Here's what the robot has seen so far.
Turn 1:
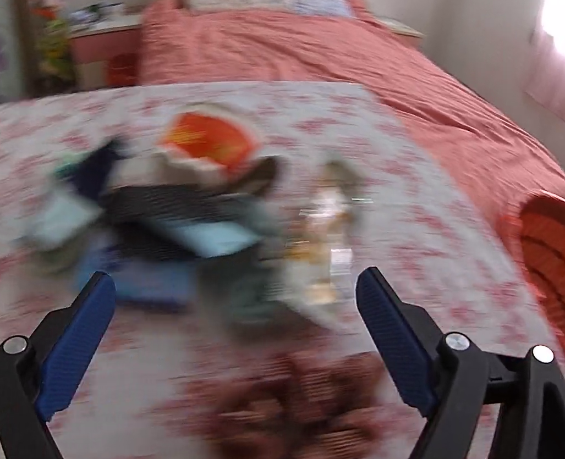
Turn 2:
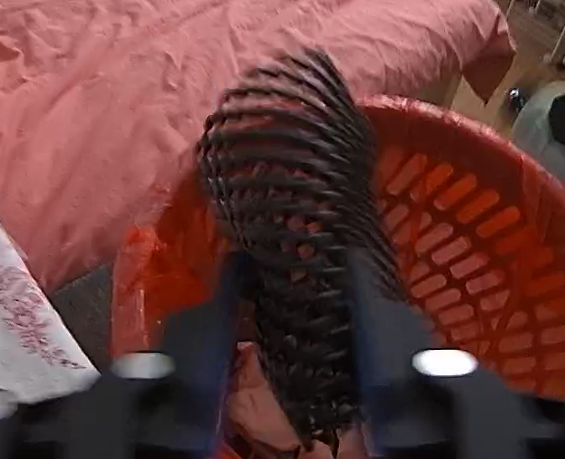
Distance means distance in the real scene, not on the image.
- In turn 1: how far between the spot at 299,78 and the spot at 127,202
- approximately 1053 mm
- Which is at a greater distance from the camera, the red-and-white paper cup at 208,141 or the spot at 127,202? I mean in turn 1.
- the red-and-white paper cup at 208,141
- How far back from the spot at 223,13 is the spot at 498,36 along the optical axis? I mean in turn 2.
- approximately 245 mm
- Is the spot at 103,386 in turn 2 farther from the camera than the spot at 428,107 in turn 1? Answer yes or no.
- no
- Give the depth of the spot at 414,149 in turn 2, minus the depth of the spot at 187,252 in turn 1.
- 131 mm
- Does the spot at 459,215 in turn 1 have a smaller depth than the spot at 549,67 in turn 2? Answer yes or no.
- yes
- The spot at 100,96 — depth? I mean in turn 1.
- approximately 381 mm
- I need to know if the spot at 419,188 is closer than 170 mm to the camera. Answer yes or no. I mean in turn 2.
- no
